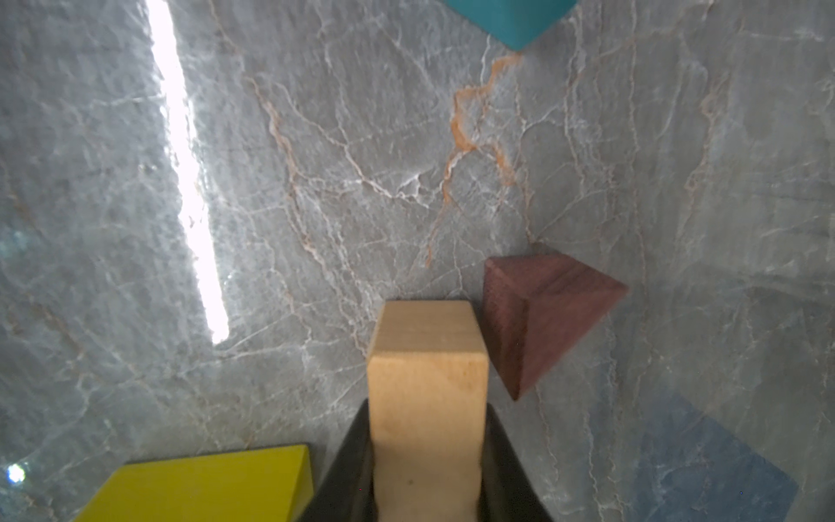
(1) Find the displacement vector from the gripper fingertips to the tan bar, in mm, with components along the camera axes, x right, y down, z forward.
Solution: (0, -28, -26)
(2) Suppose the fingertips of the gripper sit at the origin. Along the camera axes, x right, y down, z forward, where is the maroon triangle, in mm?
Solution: (28, -36, -21)
